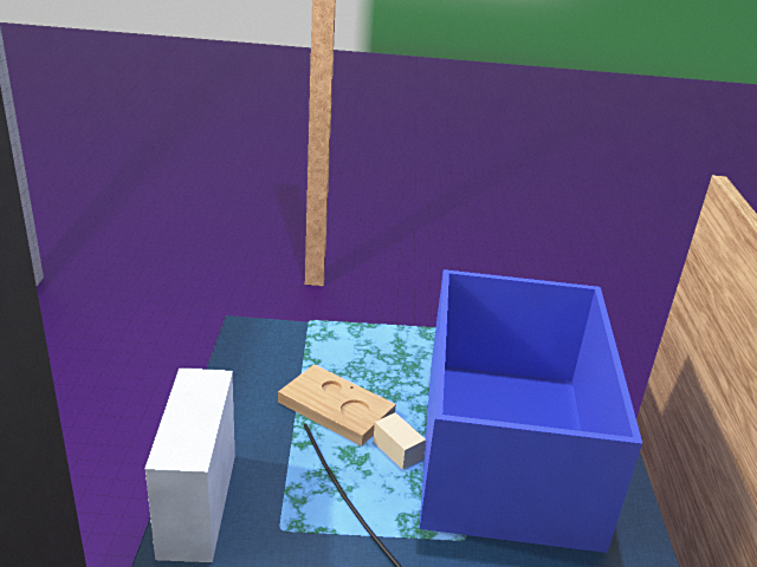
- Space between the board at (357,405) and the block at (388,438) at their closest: 0.007 m
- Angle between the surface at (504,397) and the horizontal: 0 degrees
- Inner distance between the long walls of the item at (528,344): 0.204 m
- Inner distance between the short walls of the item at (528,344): 0.306 m
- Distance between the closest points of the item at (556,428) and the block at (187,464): 0.232 m
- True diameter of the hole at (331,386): 0.028 m
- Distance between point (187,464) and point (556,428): 0.389 m
